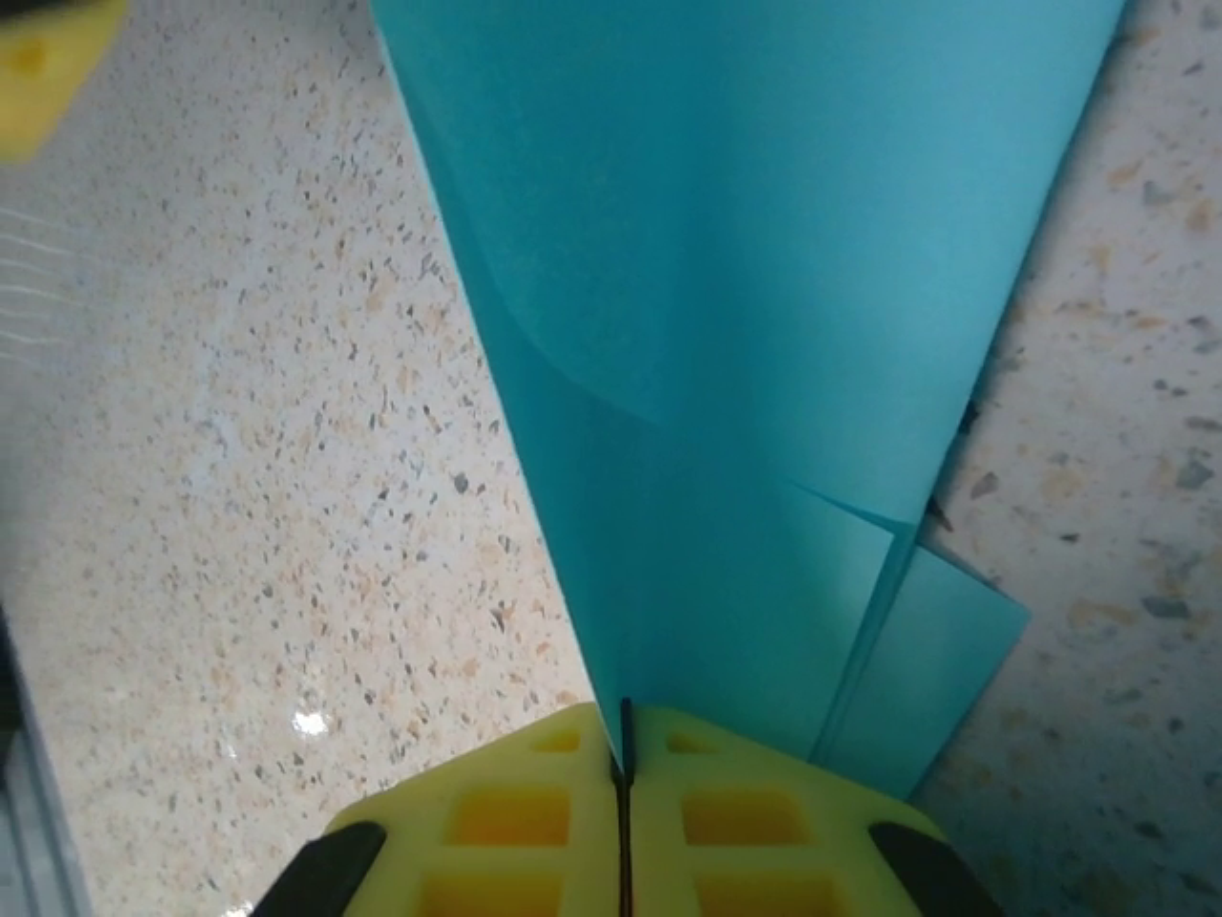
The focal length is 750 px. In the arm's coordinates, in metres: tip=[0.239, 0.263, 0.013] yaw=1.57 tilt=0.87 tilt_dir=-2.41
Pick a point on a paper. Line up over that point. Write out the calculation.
Paper: pixel (764, 344)
Going straight down, the gripper lands at: (657, 734)
Offset right in the picture ≈ 0.021 m
Offset up in the picture ≈ 0.047 m
Picture right, in the arm's axes = (cos(yaw), sin(yaw)) = (cos(1.57), sin(1.57)) = (0.001, 1.000)
Picture up, in the arm's axes = (-sin(yaw), cos(yaw)) = (-1.000, 0.001)
Move = offset right · picture right + offset up · picture up = 0.021 · (0.001, 1.000) + 0.047 · (-1.000, 0.001) = (-0.047, 0.021) m
New position = tip + move = (0.239, 0.263) + (-0.047, 0.021) = (0.192, 0.284) m
Distance to move = √((-0.047)² + 0.021²) = 0.051 m
Lined up before moving (within 0.02 m)? 0.051 ≥ 0.02, so no
